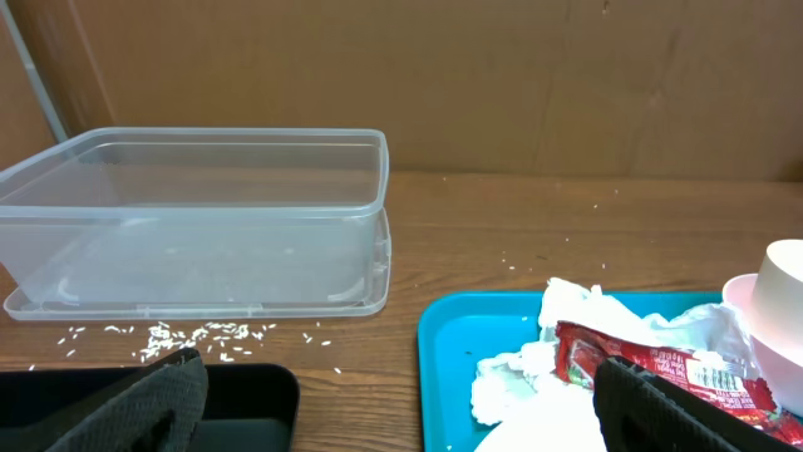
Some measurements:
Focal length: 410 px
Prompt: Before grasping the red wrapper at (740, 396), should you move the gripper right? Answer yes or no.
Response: yes

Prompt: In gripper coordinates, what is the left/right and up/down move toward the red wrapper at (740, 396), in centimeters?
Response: The gripper should go 21.7 centimeters right and 13.9 centimeters down.

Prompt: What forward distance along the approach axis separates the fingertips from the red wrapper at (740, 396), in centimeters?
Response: That'd be 11.5 centimeters.

